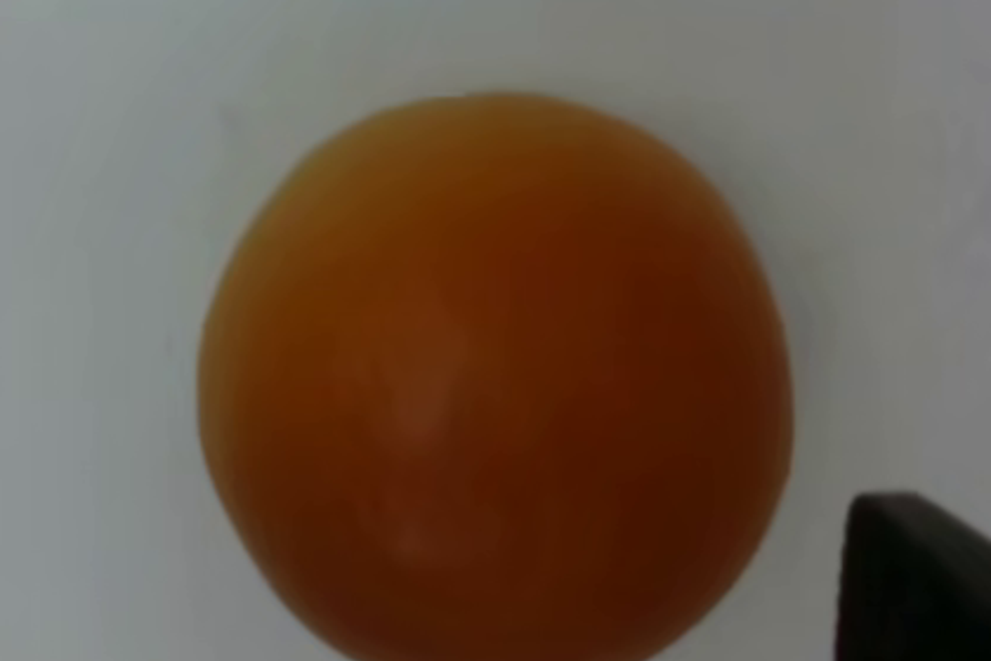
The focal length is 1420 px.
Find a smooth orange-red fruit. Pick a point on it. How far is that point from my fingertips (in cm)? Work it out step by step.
Where the fingertips would meet: at (367, 586), depth ≈ 12.0 cm
Smooth orange-red fruit: at (494, 385), depth ≈ 13.6 cm
Ahead = object depth − fingertip depth = 13.6 − 12.0 = 1.6 cm
Right of the fingertips ≈ 1.3 cm
Down from the fingertips ≈ -1.5 cm
Total distance = √(ahead² + right² + down²) = √(1.6² + 1.3² + (-1.5)²) = 2.5 cm
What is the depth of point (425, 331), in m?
0.137
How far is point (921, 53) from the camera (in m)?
0.172
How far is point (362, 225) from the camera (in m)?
0.146
